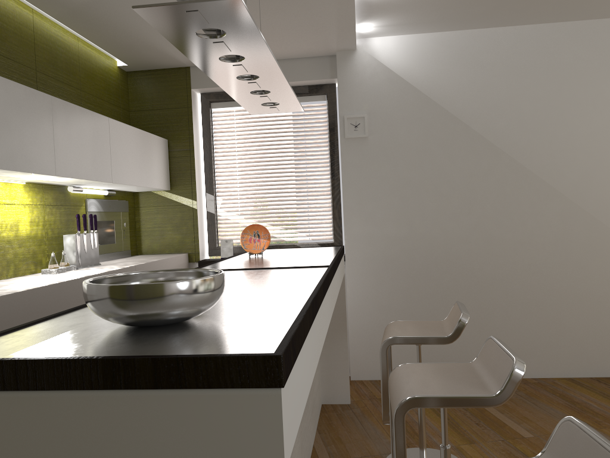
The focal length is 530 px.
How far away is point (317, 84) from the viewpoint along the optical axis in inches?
179

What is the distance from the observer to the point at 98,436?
0.89 metres

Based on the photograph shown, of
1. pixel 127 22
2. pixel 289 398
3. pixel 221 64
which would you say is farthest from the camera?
pixel 127 22

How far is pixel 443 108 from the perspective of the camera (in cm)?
417

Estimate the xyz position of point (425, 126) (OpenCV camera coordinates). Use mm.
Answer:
(952, -815, 4192)

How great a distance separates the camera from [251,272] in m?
2.23

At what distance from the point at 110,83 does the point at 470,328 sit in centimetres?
348

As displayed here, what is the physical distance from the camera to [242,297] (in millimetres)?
1514

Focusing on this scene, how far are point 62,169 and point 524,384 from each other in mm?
3546

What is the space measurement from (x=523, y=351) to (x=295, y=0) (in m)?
3.10

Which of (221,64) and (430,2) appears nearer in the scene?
(221,64)

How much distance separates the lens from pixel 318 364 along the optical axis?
3.71 metres

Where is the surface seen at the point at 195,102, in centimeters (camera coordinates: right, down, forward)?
(-95, -110, 461)

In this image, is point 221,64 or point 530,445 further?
point 530,445

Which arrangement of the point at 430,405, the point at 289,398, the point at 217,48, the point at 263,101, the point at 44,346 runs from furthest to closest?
the point at 263,101, the point at 217,48, the point at 430,405, the point at 44,346, the point at 289,398

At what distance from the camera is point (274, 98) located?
2792mm

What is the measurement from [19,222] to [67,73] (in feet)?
3.86

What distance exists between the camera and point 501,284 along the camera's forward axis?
13.7 ft

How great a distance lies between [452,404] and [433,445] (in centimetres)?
150

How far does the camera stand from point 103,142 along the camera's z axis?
339 cm

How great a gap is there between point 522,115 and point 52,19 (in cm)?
344

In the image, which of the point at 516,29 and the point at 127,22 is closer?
the point at 127,22

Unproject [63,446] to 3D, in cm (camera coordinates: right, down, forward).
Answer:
(-41, 37, 90)
